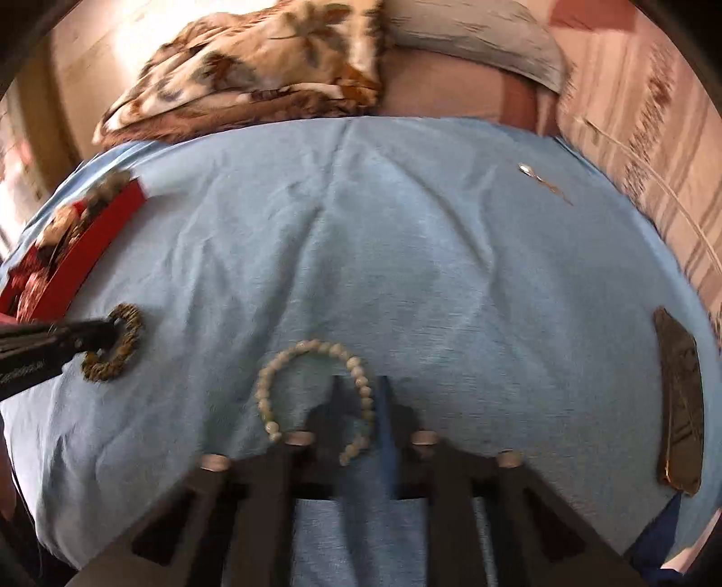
Tell me the distance between the camera and the spot at (201,349). Roughly is fine.
6 inches
The spot at (185,364) or the spot at (349,475): which one is farther away from the camera?
the spot at (185,364)
Distance from camera to the spot at (493,263): does it exceed 10 inches?
no
Hey, which is nearer the camera, the spot at (394,272) or the spot at (201,435)?
the spot at (201,435)
How far back from the lens is the spot at (583,392)? Roughly is fine.
4 inches
Distance from the spot at (201,349) to the spot at (493,263)? Roughly is fine.
8 inches
